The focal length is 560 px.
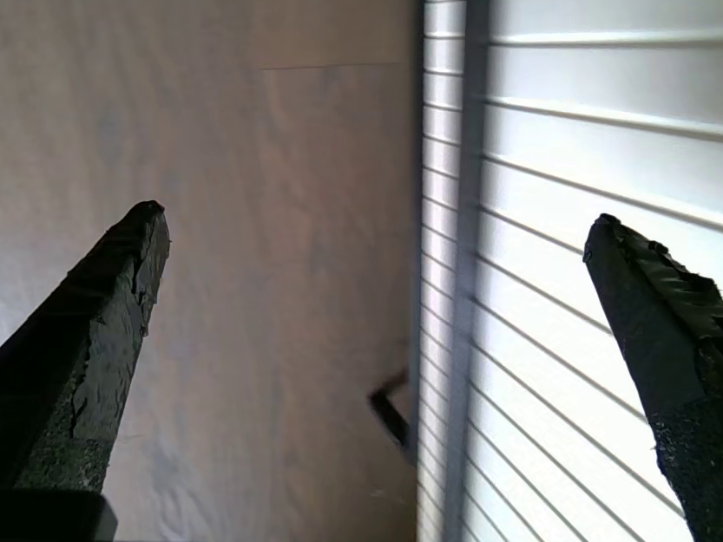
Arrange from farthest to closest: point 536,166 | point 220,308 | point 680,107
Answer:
point 220,308 > point 536,166 > point 680,107

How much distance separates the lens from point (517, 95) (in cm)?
27.6

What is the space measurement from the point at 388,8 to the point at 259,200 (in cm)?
19.0

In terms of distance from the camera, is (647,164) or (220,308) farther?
(220,308)

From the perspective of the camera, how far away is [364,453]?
62.4 cm

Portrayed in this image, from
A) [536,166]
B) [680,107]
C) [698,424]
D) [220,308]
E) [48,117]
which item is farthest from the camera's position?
[220,308]

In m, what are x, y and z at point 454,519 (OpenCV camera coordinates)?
(0.069, 0.186, 0.426)

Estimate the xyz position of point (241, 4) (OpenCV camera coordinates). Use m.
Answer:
(-0.090, -0.200, 0.408)

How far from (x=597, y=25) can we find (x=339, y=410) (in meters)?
0.454

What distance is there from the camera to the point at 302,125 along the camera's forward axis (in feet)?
1.508

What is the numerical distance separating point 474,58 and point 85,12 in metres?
0.270

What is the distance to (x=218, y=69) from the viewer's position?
41.9cm

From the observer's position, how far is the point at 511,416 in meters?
0.328

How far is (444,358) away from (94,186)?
29.3 centimetres

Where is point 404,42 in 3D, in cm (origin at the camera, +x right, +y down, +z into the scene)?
(3.5, -19.1, 46.4)

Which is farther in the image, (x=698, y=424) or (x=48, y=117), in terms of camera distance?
(x=48, y=117)

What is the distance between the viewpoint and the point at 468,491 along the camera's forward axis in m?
0.397

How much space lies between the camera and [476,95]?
1.021 feet

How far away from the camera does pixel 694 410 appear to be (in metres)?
0.089

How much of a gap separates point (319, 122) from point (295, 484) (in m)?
0.385

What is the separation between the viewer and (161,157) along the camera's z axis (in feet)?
1.400

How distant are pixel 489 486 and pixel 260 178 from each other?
290 mm
